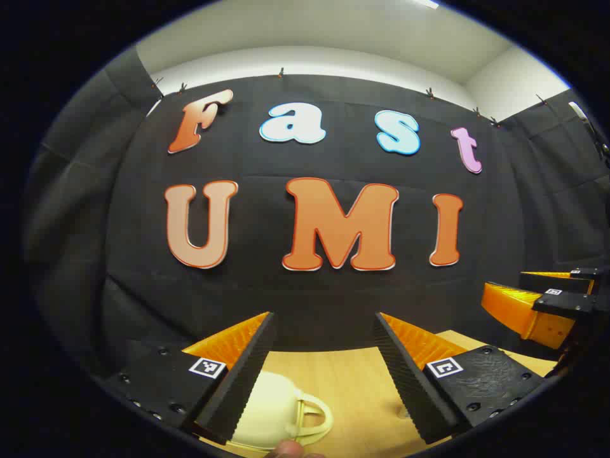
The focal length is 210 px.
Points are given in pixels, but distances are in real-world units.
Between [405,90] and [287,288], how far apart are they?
3.632 ft

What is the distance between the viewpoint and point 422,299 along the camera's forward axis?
25.33 inches

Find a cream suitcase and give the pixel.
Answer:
(273,410)

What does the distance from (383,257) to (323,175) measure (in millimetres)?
376

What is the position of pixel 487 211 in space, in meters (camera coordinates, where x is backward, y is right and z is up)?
(-0.646, 0.821, 0.096)

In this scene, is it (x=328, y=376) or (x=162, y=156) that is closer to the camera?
(x=328, y=376)

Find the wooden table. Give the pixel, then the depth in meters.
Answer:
[356, 381], 0.435 meters

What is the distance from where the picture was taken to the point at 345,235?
0.66m

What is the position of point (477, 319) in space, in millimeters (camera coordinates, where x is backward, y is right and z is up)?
(-630, 835, -510)

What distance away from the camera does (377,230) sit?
65.5 cm

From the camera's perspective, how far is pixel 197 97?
0.67 m

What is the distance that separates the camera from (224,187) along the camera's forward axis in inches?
25.87

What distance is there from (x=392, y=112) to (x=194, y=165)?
0.83 metres

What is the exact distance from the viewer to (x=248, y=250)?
65.6 centimetres

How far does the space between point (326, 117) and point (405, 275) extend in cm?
72.5

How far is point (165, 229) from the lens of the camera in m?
0.66

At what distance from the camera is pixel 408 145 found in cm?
65.8
